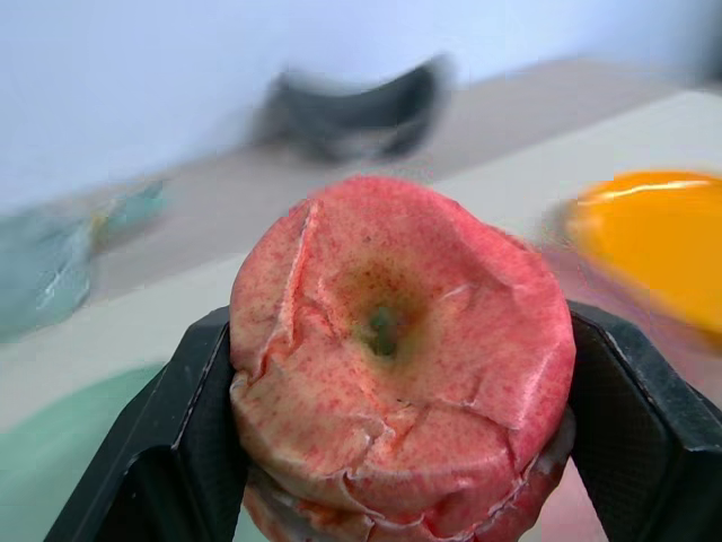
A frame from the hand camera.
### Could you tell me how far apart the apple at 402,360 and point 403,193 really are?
30 mm

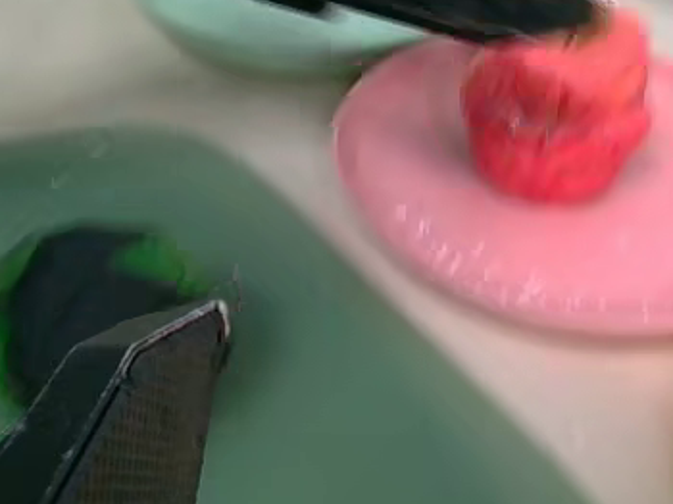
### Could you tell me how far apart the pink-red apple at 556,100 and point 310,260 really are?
106 mm

